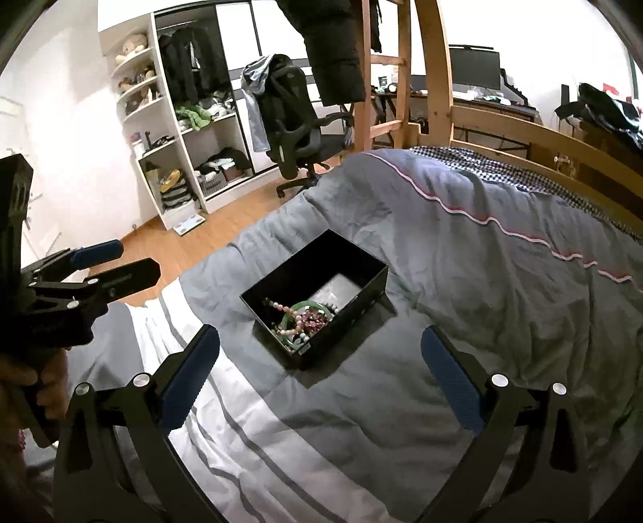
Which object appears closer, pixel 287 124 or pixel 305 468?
pixel 305 468

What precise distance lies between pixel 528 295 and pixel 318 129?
1459 millimetres

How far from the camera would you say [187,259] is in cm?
151.9

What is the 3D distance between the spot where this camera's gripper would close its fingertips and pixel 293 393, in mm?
180

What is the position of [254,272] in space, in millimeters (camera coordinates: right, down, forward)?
(-111, 20, 403)

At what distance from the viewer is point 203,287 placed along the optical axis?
37.1 centimetres

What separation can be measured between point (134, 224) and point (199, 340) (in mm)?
2702

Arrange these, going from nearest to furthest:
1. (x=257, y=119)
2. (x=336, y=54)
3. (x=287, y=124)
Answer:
1. (x=336, y=54)
2. (x=257, y=119)
3. (x=287, y=124)

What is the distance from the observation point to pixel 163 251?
1.669 m

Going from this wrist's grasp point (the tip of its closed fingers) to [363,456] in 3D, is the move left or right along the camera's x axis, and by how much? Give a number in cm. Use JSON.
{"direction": "right", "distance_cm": 4.2}

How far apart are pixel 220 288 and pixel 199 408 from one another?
19.3 centimetres

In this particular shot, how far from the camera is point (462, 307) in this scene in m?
0.317

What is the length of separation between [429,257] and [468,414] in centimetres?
36.0

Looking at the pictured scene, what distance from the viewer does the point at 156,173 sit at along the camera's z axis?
1757mm

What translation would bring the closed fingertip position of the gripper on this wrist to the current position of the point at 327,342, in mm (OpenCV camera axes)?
(6, 68, 177)

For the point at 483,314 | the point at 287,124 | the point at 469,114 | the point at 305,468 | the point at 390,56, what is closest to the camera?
the point at 305,468

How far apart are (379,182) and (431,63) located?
25.85 inches

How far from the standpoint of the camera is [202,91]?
5.229 ft

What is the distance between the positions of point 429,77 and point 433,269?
2.580 feet

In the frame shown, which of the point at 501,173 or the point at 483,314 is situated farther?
the point at 501,173

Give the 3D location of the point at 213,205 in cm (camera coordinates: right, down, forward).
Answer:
(-95.4, -48.5, 201.5)

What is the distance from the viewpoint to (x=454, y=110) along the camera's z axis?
70.2 centimetres

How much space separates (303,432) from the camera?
0.222 meters

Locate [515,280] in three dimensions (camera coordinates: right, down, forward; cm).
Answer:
(30.3, 3.2, 30.0)

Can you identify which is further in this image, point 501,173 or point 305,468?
point 501,173

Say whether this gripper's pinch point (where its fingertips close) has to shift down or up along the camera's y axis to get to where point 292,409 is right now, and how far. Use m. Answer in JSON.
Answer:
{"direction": "down", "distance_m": 0.128}

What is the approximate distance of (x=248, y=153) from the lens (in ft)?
6.870
